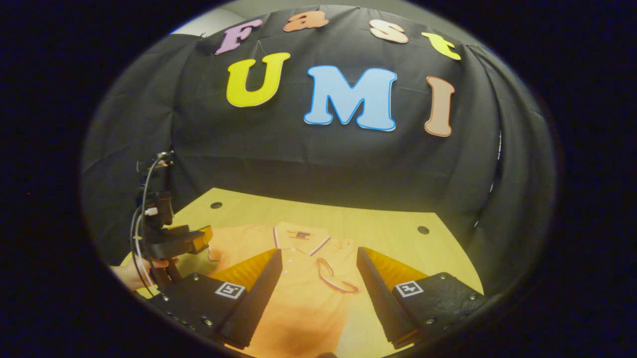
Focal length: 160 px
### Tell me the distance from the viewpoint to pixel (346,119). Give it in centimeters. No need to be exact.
Looks like 55 cm.

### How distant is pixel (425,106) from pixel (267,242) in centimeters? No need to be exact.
I get 79 cm.

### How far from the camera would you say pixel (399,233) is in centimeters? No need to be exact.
That's 48 cm.

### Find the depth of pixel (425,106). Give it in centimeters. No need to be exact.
Its depth is about 46 cm.

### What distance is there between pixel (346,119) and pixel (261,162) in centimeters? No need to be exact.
About 41 cm, straight-line.

